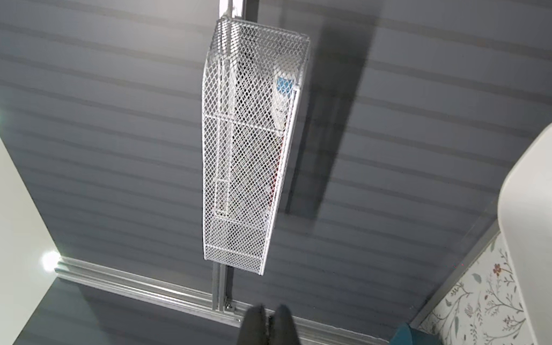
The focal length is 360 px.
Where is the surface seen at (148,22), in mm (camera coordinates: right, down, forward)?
(-178, -197, 480)

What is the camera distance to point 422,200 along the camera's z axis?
0.639 m

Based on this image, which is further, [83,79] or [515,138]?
[83,79]

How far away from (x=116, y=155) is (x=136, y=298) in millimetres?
500

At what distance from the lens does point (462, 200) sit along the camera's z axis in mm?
622

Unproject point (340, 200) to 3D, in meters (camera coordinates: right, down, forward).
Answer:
(0.117, 0.044, 0.679)

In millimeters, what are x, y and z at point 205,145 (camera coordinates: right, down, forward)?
(-88, -34, 448)

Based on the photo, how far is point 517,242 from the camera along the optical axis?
455 millimetres

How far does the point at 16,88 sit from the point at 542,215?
2.708 ft

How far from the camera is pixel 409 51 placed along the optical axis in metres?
0.451

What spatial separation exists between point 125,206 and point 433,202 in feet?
2.078

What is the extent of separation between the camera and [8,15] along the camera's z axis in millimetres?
509

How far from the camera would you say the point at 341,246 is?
0.775 meters

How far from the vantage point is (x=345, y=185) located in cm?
64.6

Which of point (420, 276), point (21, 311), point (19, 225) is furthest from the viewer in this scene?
point (21, 311)

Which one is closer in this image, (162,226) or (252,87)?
(252,87)

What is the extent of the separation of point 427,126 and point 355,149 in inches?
4.46

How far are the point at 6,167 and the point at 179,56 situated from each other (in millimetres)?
544

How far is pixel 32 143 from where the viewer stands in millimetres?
719

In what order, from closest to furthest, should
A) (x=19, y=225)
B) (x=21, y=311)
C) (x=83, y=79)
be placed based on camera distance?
(x=83, y=79) < (x=19, y=225) < (x=21, y=311)

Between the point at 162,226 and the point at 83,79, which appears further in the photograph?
the point at 162,226

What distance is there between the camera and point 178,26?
0.476 metres

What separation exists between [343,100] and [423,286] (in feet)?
1.633
